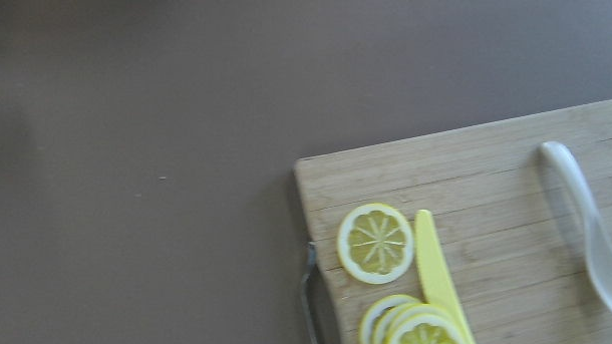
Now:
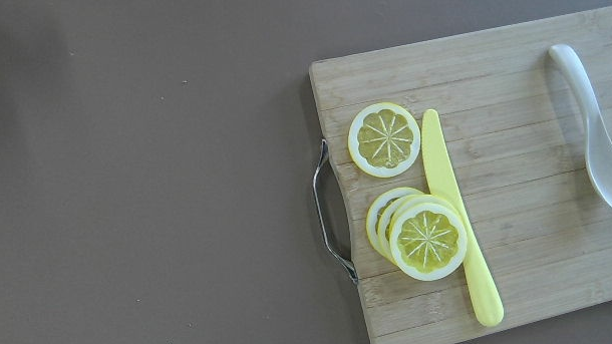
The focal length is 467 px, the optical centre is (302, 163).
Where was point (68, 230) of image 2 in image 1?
[127, 334]
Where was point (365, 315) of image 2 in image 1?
out of view
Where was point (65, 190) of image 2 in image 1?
[125, 291]
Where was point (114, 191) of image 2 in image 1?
[174, 291]
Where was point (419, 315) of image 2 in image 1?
out of view
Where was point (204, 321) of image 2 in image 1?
out of view
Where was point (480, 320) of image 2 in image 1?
out of view
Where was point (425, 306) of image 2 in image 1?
out of view
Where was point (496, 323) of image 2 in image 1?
out of view
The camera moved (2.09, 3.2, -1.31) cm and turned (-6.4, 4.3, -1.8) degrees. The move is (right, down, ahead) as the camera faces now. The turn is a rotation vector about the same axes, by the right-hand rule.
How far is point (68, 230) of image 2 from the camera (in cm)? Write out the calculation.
In image 1: (127, 334)
Lens distortion: small
Without the rotation = (127, 334) rotated by (6.4, -4.3, 1.8) degrees = (88, 275)
Parallax in y = 275 - 230 = 45 px
Pixels from centre = 275 - 163 = 112 px
Depth = (focal length * move down - pixels from centre * move ahead) / parallax = (467 * 3.2 - 112 * (-1.31)) / 45 = (1494.4 - (-146.72)) / 45 = 1641.12 / 45 = 36.5 cm
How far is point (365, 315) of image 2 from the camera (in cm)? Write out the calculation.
In image 1: out of view, so can't triangulate
Depth by eye: about 36.1 cm
